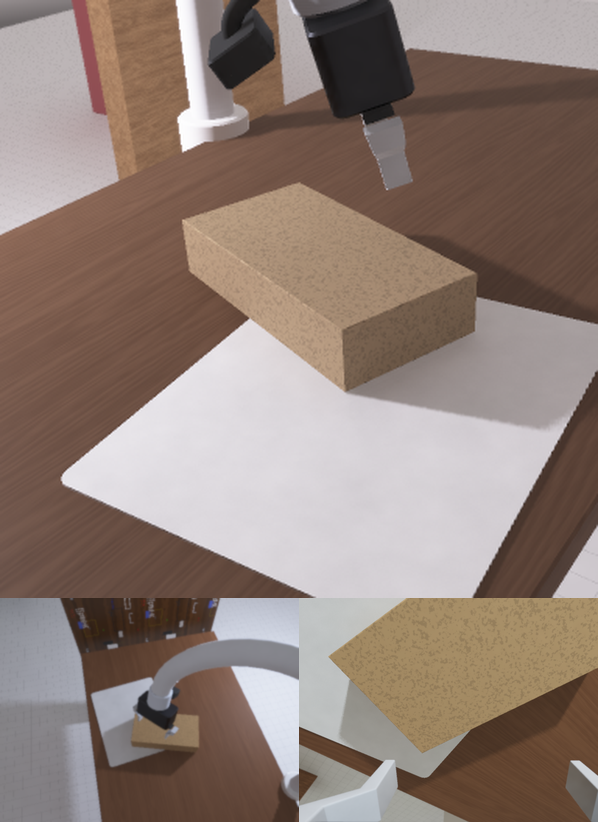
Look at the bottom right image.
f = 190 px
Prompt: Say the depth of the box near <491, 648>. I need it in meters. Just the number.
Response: 0.149

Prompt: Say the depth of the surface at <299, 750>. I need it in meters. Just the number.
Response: 1.322

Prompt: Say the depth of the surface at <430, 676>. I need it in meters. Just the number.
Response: 0.164

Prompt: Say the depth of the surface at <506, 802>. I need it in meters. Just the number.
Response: 0.342

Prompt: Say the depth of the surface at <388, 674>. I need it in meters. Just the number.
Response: 0.165

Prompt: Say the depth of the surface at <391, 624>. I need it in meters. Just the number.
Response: 0.144

